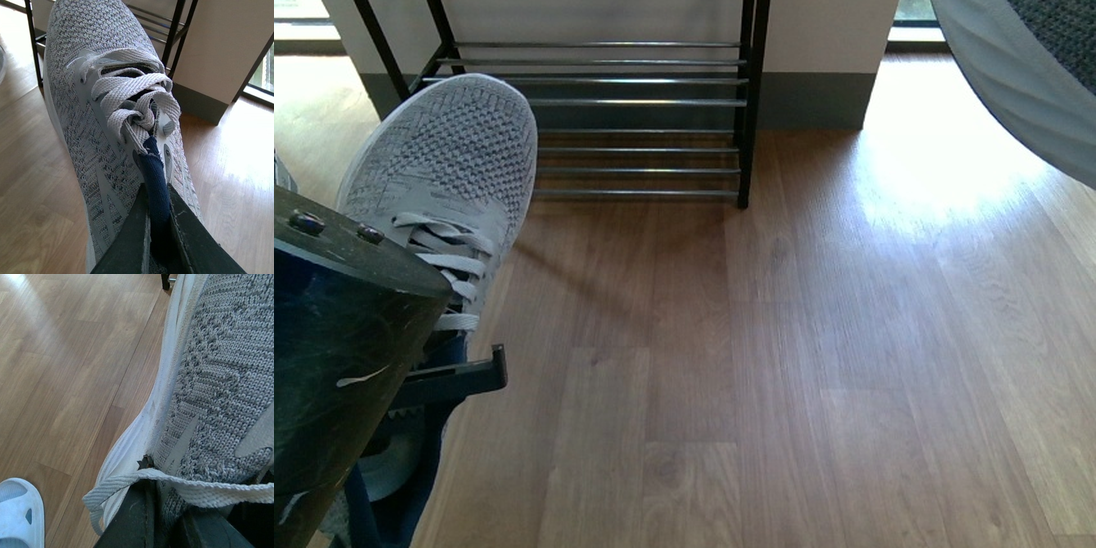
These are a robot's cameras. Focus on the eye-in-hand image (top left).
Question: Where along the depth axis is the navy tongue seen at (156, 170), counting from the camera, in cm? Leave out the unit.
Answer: 8.1

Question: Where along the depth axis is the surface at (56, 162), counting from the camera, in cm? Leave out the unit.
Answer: 69.9

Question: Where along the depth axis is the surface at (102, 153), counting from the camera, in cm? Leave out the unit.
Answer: 11.3

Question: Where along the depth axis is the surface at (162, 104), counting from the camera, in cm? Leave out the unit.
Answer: 10.7

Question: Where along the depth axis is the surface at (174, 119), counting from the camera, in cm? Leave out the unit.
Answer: 11.0

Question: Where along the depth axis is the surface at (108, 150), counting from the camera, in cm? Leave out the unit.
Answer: 11.0

